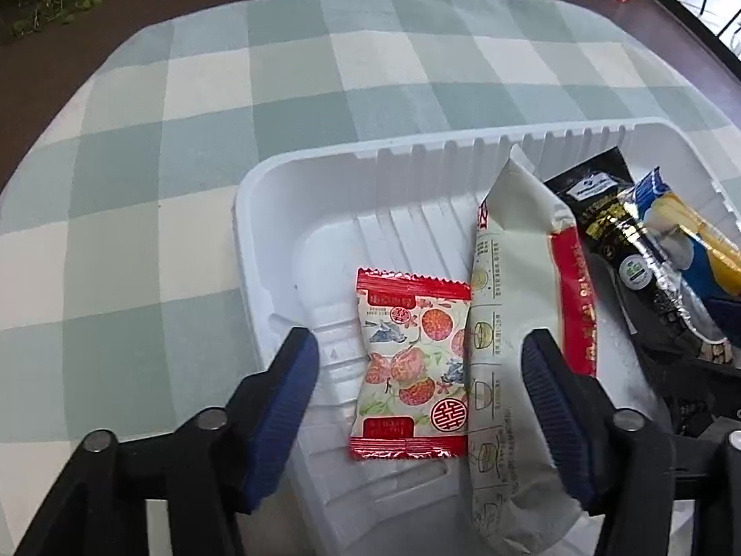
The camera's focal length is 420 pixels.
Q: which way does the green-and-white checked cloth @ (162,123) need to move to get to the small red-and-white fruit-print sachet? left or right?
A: right
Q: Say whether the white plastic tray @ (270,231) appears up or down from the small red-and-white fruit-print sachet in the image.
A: up
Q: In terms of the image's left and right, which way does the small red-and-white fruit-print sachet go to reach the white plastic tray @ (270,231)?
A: left
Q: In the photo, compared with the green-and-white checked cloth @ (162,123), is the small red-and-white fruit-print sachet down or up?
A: down
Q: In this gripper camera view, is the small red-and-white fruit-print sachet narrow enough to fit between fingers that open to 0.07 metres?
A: yes
